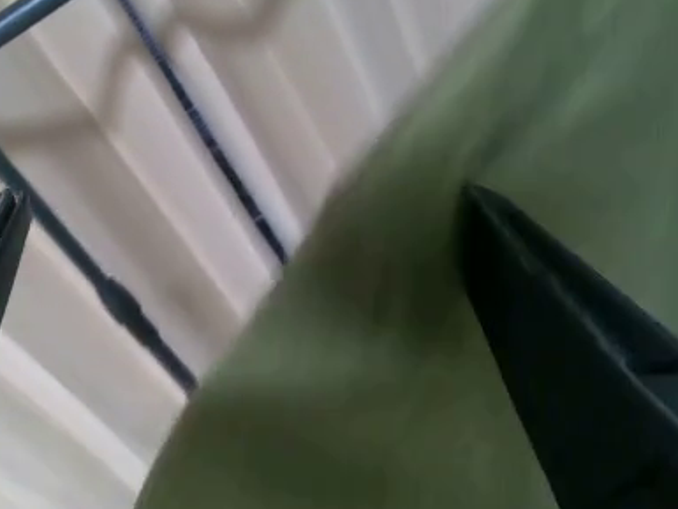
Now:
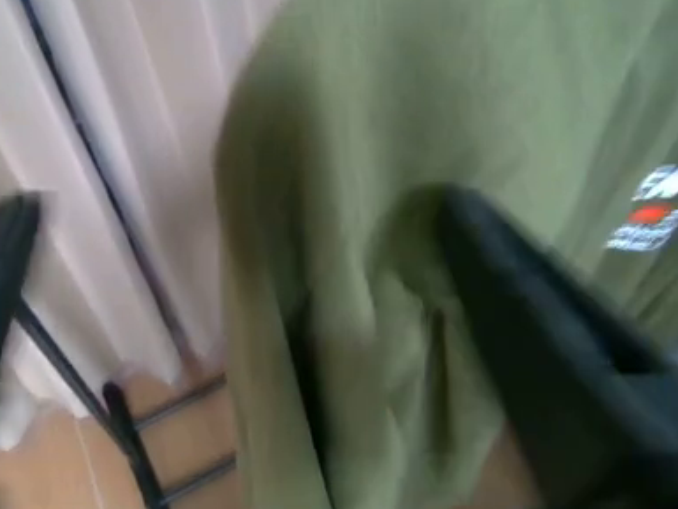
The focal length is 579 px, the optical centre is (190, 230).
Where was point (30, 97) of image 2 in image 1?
[210, 202]
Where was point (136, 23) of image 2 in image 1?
[305, 119]
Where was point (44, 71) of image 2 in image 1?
[219, 177]
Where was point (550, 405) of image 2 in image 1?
on the gripper
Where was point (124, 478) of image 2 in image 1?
out of view
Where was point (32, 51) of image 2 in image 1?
[205, 162]
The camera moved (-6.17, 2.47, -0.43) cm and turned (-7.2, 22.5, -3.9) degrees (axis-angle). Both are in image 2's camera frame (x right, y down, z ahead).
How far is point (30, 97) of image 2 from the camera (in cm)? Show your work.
In image 1: (210, 202)
Lens distortion: small
With the camera's turn undone = (210, 202) rotated by (7.2, -22.5, 3.9) degrees = (-24, 116)
Parallax in x = -24 - 30 = -54 px
Pixels from centre = -24 - 190 = -214 px
Depth = (focal length * move right - pixels from centre * move ahead) / parallax = (579 * (-6.17) - (-214) * (-0.43)) / (-54) = (-3572.43 - 92.02) / (-54) = -3664.45 / (-54) = 67.9 cm
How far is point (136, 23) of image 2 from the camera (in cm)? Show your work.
In image 1: (305, 119)
Lens distortion: small
With the camera's turn undone = (305, 119) rotated by (7.2, -22.5, 3.9) degrees = (85, 41)
Parallax in x = 85 - 136 = -51 px
Pixels from centre = 85 - 190 = -105 px
Depth = (focal length * move right - pixels from centre * move ahead) / parallax = (579 * (-6.17) - (-105) * (-0.43)) / (-51) = (-3572.43 - 45.15) / (-51) = -3617.58 / (-51) = 70.9 cm
